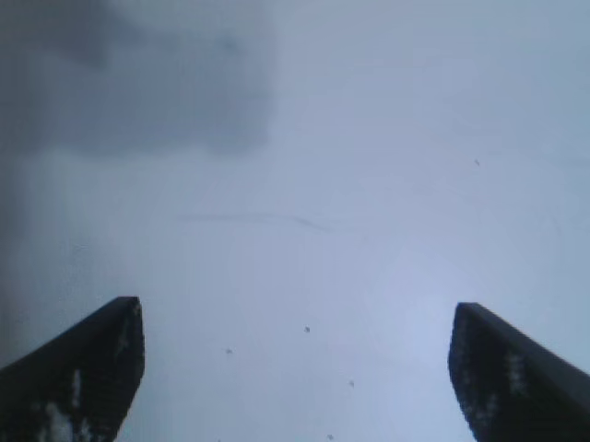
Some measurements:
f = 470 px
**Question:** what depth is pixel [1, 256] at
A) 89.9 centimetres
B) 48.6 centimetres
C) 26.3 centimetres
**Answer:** C

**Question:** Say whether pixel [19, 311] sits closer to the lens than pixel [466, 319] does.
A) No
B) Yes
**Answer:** A

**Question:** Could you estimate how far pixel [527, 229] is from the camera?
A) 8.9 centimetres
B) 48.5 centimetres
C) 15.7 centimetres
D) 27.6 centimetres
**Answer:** D

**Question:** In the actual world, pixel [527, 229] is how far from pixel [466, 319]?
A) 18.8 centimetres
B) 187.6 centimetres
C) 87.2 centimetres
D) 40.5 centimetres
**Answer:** A

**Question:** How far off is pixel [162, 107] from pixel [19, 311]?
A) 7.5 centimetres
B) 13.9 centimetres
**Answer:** B

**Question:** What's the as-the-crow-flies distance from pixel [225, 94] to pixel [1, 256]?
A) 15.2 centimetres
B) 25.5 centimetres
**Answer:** A

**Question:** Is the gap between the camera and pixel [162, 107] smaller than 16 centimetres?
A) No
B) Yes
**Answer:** A

